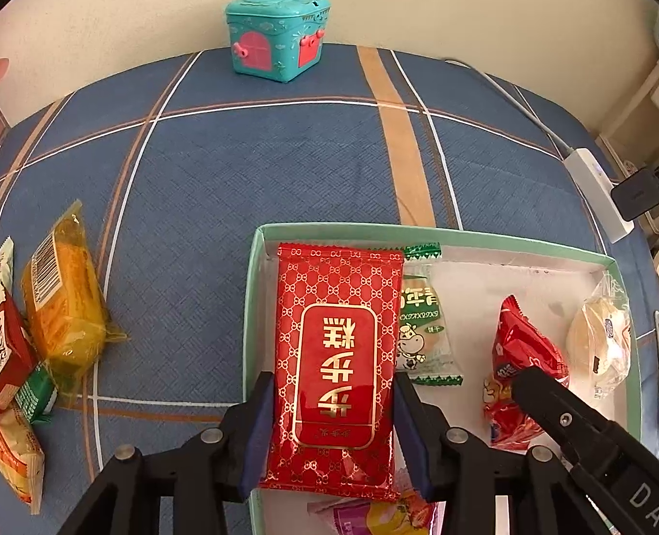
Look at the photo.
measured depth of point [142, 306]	14.8 cm
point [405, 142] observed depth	21.6 cm
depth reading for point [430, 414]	8.5 cm
